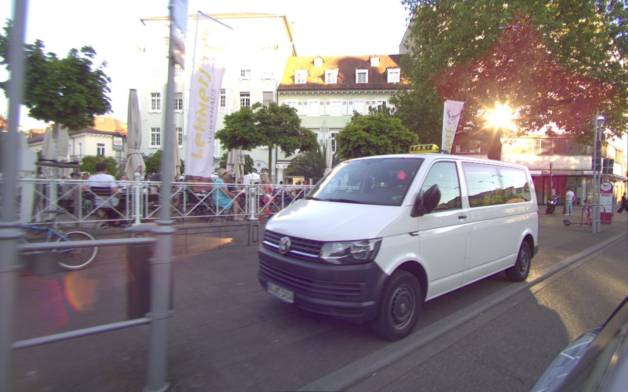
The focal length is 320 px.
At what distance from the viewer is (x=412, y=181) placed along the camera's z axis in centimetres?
349

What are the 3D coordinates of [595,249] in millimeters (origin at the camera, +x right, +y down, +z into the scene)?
(7411, 1423, 8429)

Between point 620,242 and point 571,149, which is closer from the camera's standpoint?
point 620,242

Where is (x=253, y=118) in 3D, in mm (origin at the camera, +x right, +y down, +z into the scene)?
(-1486, -1885, 8592)

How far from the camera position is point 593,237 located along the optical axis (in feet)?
34.5

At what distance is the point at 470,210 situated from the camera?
13.3 ft

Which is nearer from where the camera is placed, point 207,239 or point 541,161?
point 207,239

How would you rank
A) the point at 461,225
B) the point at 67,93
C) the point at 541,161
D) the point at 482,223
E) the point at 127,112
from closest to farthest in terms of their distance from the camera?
the point at 461,225 → the point at 482,223 → the point at 67,93 → the point at 127,112 → the point at 541,161

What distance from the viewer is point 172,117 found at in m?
2.35

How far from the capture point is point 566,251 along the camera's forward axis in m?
7.90

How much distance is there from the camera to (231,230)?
7256mm

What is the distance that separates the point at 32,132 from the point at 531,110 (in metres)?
19.1

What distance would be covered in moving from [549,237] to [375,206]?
31.6 feet

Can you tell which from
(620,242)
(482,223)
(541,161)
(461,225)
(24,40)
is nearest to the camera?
(24,40)

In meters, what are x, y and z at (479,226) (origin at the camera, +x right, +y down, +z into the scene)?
(2.17, 0.43, 4.16)

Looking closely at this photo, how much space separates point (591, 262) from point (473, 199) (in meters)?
4.15

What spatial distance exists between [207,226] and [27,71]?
17.2ft

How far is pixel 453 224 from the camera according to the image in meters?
3.79

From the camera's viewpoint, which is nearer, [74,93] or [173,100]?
[173,100]

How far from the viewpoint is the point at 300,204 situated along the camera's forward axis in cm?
395

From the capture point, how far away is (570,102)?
14.7 meters

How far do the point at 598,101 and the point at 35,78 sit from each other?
2296cm

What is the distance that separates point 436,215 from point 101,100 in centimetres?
654
